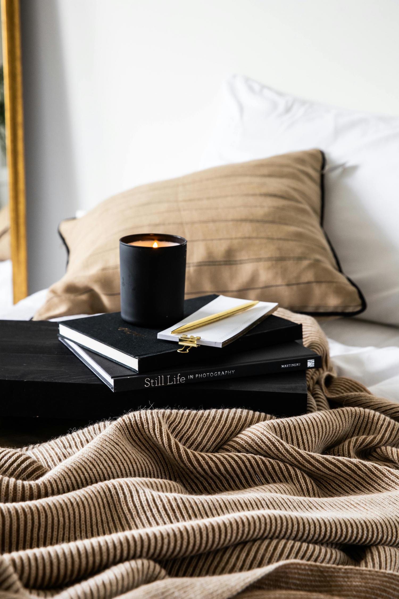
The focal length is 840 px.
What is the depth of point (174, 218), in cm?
130.7
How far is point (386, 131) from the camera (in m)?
1.45
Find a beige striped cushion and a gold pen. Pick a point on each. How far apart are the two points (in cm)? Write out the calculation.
Beige striped cushion: at (222, 238), depth ≈ 127.7 cm
Gold pen: at (214, 317), depth ≈ 95.8 cm
Offset in the image plane ≈ 11.5 cm
Depth offset = 127.7 - 95.8 = 31.9 cm
Distance = sqrt(offset in the image plane^2 + depth offset^2) = sqrt(11.5^2 + 31.9^2) = 33.9 cm
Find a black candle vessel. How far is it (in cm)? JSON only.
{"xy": [152, 278], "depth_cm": 95.6}
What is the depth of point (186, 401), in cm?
88.5
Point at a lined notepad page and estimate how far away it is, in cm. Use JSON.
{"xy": [224, 325], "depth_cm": 94.5}
